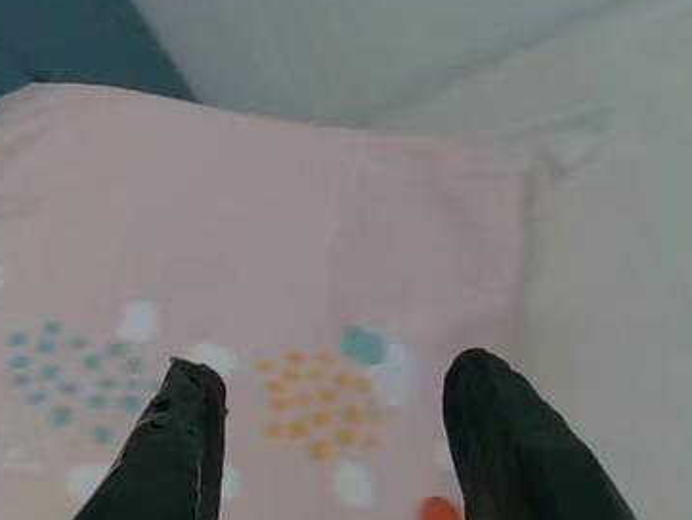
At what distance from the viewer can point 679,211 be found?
0.49m

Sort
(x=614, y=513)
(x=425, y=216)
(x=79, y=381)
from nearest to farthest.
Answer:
(x=614, y=513), (x=79, y=381), (x=425, y=216)

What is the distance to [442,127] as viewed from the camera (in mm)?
798

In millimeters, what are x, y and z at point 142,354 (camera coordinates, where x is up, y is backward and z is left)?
(-38, -308, 82)

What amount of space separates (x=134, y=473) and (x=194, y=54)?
2.759 feet

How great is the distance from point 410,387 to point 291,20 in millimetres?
588

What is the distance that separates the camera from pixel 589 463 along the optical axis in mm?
80

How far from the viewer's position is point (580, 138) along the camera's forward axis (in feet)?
2.06

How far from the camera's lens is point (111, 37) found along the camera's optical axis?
79.2 centimetres

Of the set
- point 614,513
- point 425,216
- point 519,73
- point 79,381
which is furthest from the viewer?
point 519,73

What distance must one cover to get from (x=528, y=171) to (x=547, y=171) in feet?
0.06

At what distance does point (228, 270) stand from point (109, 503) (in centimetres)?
29.9

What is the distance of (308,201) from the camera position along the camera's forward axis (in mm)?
439

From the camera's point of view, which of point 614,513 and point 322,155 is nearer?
point 614,513

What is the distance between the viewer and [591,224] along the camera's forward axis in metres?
0.52

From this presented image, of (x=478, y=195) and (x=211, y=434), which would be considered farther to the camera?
(x=478, y=195)

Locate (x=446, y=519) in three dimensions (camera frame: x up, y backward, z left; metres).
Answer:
(-0.104, -0.313, -0.040)

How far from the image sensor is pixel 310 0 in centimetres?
83.4

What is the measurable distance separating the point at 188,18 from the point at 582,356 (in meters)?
0.60

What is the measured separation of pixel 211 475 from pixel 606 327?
1.266 feet

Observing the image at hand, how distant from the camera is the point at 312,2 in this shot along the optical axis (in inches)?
32.87

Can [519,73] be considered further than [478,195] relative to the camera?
Yes

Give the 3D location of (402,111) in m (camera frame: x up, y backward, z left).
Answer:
(0.157, -0.860, -0.058)
